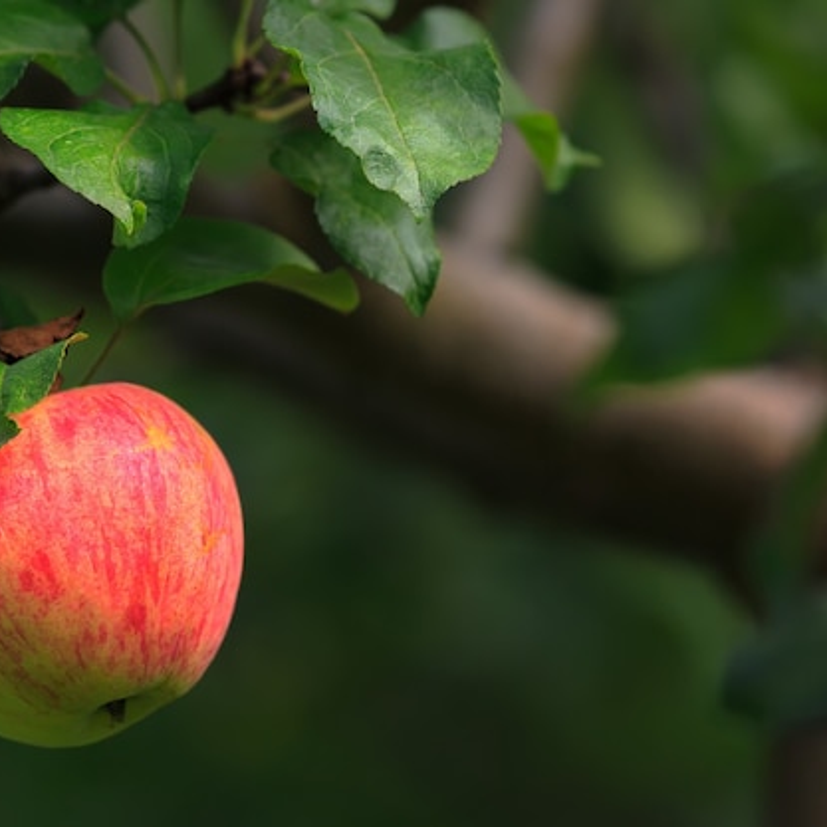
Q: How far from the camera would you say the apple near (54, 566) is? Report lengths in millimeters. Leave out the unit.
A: 563
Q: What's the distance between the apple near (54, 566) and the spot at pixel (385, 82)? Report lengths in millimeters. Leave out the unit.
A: 111
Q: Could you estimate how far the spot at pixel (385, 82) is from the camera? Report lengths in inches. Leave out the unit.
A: 22.8
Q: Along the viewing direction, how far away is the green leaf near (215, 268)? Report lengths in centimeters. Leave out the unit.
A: 60.5
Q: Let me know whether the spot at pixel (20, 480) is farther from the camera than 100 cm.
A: no
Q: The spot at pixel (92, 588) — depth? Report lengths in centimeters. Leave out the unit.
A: 56.6
